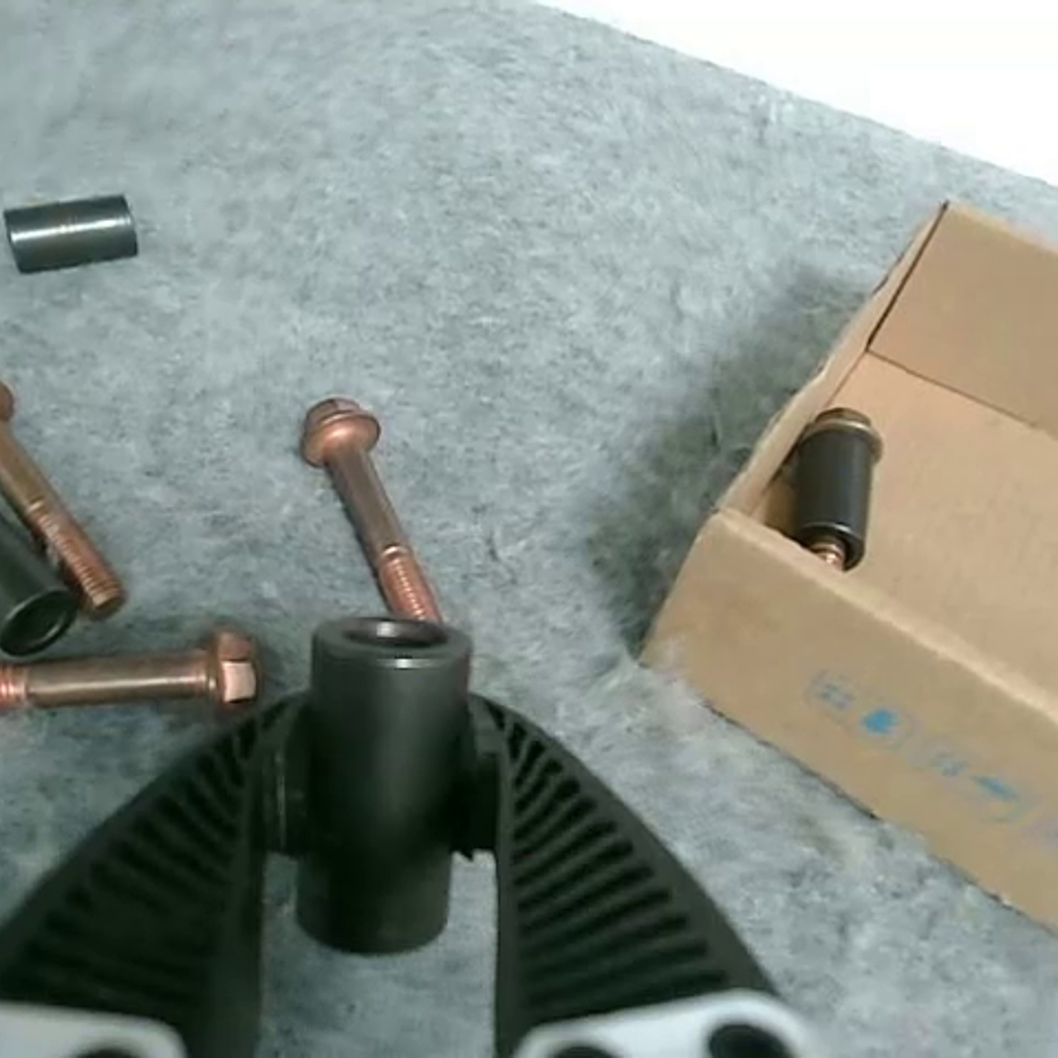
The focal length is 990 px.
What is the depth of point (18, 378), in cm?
25.7
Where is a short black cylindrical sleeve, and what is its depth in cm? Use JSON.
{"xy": [369, 860], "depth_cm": 11.9}
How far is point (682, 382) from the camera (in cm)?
28.5
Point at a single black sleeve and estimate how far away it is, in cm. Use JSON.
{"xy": [71, 230], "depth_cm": 28.0}
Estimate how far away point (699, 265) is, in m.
0.32
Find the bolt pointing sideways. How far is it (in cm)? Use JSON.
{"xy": [71, 682], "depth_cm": 19.4}
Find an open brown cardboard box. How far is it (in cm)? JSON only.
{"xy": [895, 664], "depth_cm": 17.5}
